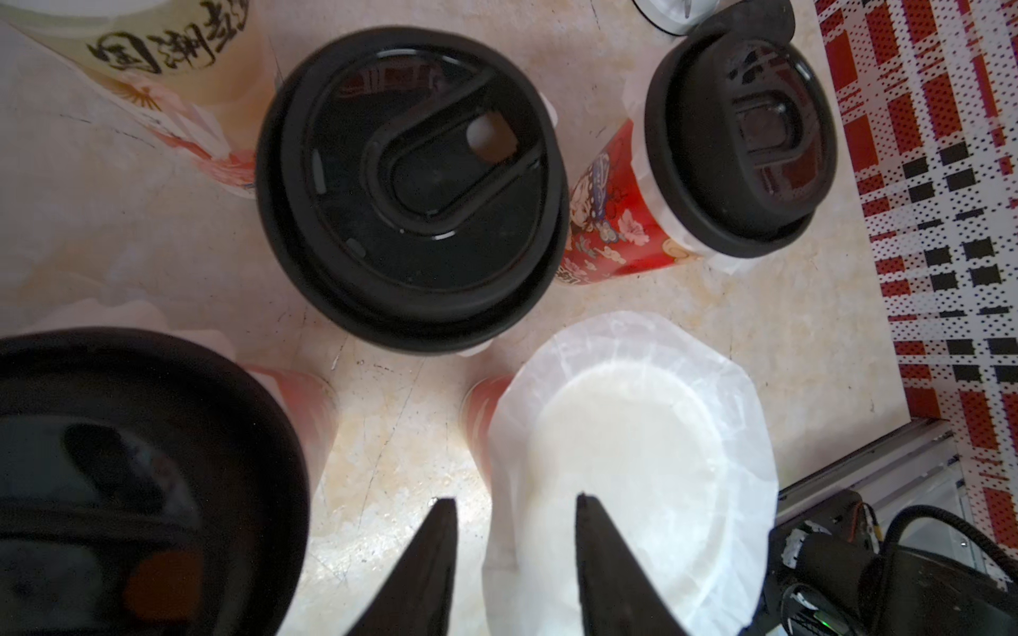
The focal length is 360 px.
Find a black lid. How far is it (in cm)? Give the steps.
Position in the image: (419, 235)
Edge pixels: (257, 190), (565, 190)
Size in pixels = 565 - 257 = 308 px
True size ≈ 8.0 cm
Depth = focal length * true size / size in pixels = 360 * 8.0 / 308 = 9.4 cm
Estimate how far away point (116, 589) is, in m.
0.069
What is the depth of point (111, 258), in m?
0.214
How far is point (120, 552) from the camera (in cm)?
6.9
